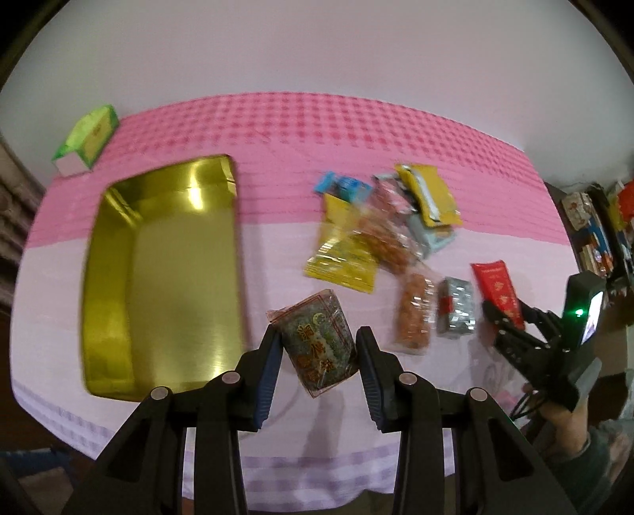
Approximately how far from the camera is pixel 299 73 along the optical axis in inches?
13.25

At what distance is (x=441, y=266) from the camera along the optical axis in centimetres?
27.4

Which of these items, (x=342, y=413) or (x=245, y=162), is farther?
(x=245, y=162)

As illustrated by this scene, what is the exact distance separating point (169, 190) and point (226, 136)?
0.123 m

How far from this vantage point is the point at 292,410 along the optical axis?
199 mm

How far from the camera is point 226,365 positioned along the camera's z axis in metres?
0.206

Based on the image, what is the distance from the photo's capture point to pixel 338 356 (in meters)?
0.108

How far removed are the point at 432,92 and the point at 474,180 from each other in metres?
0.210

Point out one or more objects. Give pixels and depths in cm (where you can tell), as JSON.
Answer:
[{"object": "yellow packet", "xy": [342, 257], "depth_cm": 24.9}, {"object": "open gold tin", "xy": [91, 277]}, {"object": "orange cracker bag", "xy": [414, 313], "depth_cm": 21.9}, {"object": "green box", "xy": [89, 140]}, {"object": "dark green snack packet", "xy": [313, 329], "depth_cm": 10.9}, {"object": "silver packet", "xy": [455, 311], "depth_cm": 22.7}]

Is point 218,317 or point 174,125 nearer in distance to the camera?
point 218,317

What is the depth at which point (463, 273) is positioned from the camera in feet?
0.902

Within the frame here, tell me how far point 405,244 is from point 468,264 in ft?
0.375

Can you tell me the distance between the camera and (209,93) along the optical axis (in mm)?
342

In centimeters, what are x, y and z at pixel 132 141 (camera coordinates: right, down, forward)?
(-32.5, -22.3, 29.2)

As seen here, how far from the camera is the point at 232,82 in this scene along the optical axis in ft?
1.088

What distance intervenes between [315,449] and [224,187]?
0.305 m

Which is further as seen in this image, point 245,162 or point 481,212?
point 481,212

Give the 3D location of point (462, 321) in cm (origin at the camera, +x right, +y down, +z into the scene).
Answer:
(15.4, 5.7, 22.3)
